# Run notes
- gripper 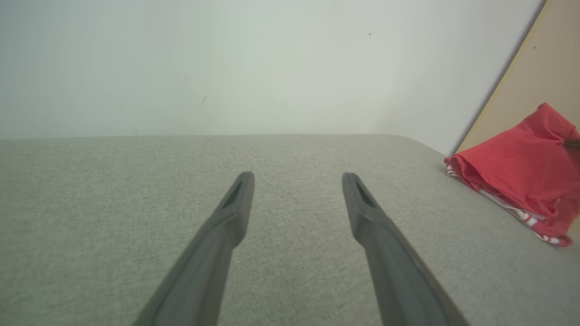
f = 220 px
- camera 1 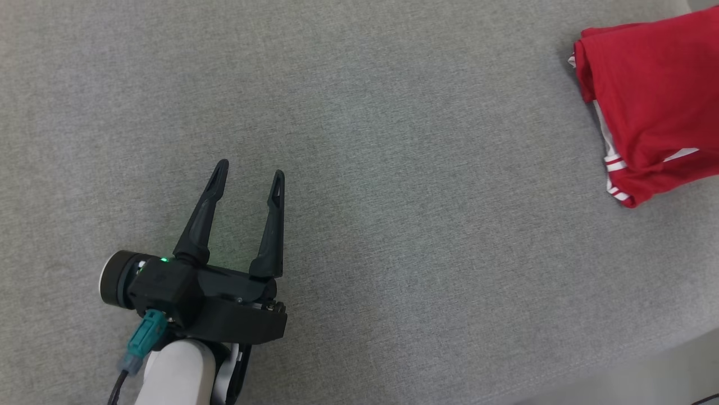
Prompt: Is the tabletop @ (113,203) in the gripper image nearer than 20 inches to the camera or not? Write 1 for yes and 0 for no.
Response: 1

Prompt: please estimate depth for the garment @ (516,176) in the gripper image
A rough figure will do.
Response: 13 inches

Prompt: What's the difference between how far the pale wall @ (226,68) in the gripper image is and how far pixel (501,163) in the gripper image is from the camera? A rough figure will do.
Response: 4 inches

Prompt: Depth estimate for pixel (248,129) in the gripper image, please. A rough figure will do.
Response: 21 inches

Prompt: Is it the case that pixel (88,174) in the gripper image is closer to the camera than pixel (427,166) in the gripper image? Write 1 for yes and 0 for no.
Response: 1

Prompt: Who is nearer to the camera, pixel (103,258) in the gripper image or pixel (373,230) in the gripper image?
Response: pixel (373,230) in the gripper image

